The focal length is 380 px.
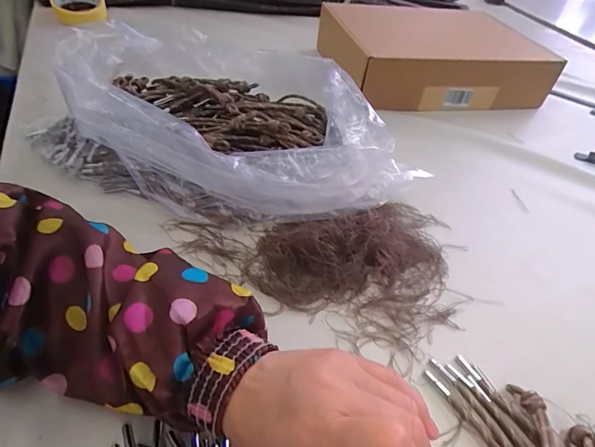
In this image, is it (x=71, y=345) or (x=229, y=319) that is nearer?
(x=229, y=319)

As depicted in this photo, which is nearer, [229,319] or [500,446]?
[229,319]

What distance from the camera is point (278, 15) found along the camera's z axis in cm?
92.1

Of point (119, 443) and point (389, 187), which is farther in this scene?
point (389, 187)

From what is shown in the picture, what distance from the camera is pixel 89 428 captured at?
263 millimetres

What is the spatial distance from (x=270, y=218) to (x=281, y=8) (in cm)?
71.3

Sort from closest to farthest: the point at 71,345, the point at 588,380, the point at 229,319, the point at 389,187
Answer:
the point at 229,319 → the point at 71,345 → the point at 588,380 → the point at 389,187

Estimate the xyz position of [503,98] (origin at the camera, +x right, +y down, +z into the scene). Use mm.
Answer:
(356, -217, 664)

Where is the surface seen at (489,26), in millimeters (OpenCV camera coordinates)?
(479, -491, 960)

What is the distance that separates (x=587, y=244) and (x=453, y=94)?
30.7 centimetres

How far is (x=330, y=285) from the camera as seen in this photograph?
0.363 m

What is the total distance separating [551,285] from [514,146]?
262 millimetres

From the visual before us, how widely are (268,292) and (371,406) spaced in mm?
189

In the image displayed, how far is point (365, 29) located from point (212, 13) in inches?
14.21

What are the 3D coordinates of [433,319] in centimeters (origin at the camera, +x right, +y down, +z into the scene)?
(12.8, 8.9, 35.9)

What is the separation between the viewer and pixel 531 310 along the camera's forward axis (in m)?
0.381

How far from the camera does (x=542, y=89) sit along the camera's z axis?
66.7cm

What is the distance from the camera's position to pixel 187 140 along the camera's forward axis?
349 millimetres

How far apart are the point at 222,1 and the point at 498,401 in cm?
93.0

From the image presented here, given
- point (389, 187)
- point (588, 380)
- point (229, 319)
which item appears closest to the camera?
point (229, 319)

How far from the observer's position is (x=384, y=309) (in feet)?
1.179

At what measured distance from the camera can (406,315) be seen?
0.355 metres

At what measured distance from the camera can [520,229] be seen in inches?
18.33
